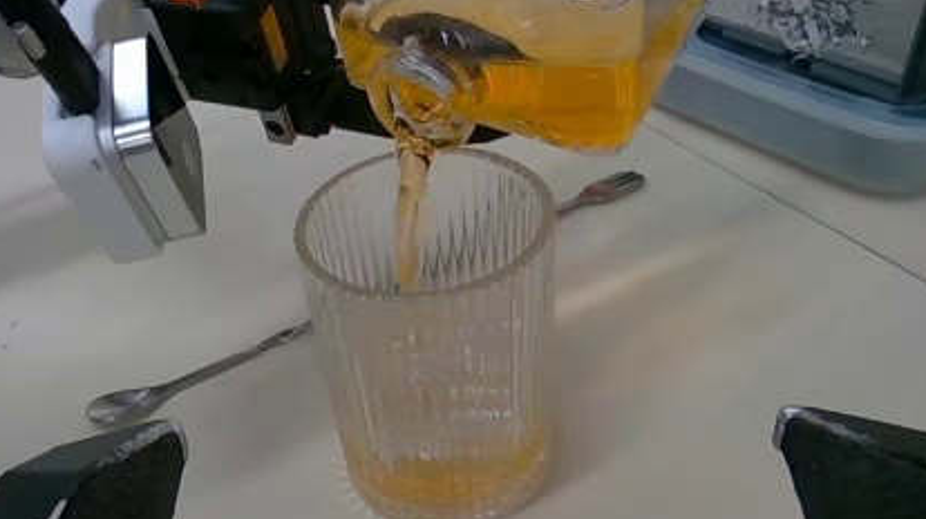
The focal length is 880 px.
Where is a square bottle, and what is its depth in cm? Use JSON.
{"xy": [544, 12], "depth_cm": 20.0}
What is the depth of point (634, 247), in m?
0.363
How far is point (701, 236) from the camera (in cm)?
36.4
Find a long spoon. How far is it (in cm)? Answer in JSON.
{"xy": [273, 347], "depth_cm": 33.7}
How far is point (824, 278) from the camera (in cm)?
33.6
